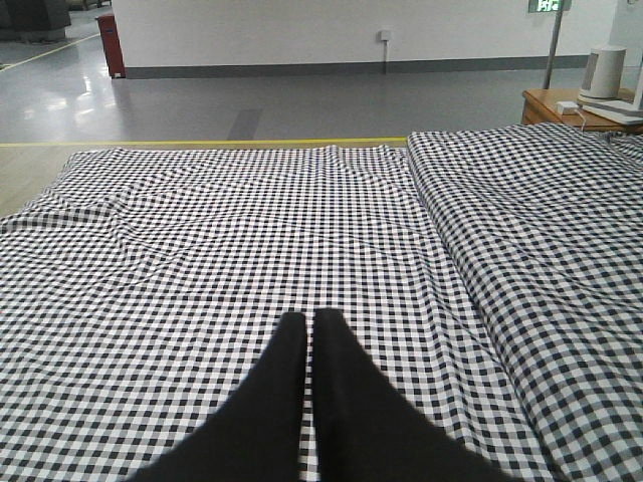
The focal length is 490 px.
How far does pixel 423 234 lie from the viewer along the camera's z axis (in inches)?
40.50

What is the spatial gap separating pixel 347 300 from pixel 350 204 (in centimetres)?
35.7

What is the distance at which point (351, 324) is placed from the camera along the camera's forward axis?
788 mm

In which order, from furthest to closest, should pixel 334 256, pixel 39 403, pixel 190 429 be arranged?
pixel 334 256, pixel 39 403, pixel 190 429

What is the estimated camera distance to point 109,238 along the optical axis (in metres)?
1.043

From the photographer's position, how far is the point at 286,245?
100.1 centimetres

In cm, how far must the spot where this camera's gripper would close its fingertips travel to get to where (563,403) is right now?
56.3

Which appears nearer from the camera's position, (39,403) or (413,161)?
(39,403)

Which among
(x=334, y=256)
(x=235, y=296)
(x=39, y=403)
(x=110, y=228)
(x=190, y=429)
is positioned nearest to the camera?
(x=190, y=429)

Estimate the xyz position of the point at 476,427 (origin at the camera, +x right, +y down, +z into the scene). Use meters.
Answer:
(0.203, 0.254, 0.617)

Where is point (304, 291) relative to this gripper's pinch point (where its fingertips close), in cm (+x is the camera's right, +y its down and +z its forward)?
(-1.1, 9.5, 74.8)

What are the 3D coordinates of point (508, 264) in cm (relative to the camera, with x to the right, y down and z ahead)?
(31.5, 7.0, 79.7)

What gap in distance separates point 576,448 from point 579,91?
1682 millimetres

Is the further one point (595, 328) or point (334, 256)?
point (334, 256)

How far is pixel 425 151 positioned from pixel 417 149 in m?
0.033

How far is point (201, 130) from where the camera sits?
318.9cm

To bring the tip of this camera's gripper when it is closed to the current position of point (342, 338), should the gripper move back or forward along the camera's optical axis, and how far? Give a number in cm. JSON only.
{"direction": "back", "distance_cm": 1.8}

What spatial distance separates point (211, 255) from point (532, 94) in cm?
148.6

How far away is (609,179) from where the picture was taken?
3.372ft

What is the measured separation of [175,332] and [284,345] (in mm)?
729

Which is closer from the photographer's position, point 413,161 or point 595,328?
point 595,328

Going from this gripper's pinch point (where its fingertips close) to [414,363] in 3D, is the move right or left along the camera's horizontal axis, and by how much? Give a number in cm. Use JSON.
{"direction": "right", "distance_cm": 14.7}

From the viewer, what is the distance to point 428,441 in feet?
0.222

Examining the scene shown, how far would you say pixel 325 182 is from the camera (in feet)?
4.153

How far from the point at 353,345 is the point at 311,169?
4.123ft

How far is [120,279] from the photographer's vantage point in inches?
36.11

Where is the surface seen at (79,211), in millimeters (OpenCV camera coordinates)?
(-518, -21, 1122)
